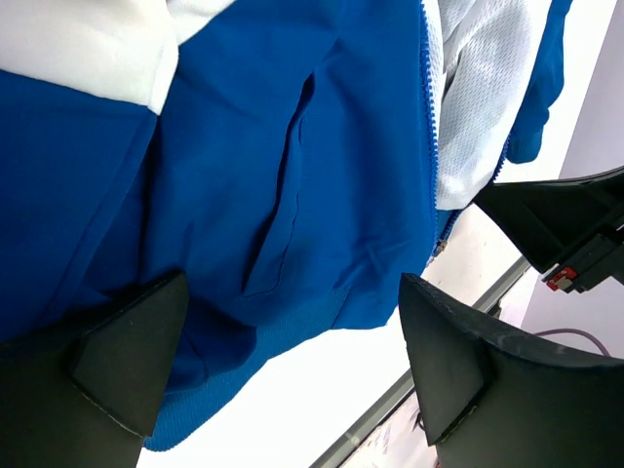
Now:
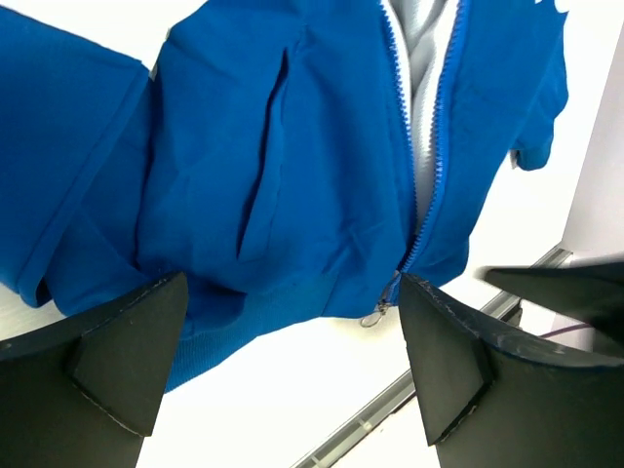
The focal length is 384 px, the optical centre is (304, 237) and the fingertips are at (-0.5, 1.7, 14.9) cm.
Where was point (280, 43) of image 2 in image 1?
[305, 61]
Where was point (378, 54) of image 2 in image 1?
[414, 58]
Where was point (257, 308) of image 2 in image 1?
[267, 332]
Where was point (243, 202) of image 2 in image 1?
[252, 235]
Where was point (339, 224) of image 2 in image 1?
[355, 240]
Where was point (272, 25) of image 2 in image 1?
[297, 42]
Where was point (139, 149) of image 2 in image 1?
[135, 197]
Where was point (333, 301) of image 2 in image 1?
[344, 314]
